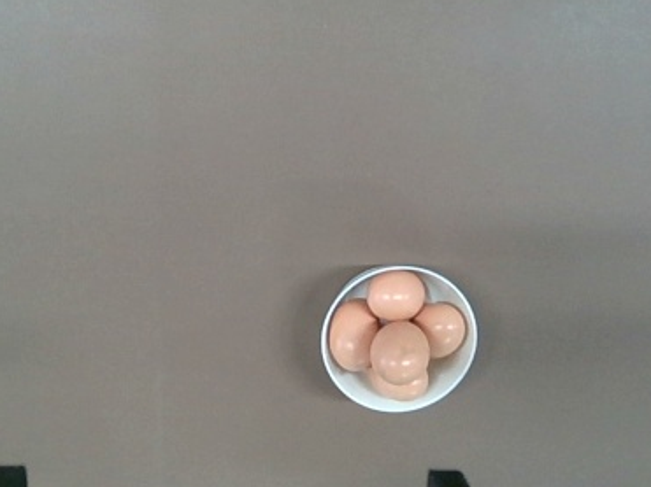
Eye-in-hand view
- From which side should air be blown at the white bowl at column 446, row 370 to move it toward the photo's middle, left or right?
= right
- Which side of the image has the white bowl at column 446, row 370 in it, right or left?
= right
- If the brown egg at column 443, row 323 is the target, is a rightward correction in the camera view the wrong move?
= no
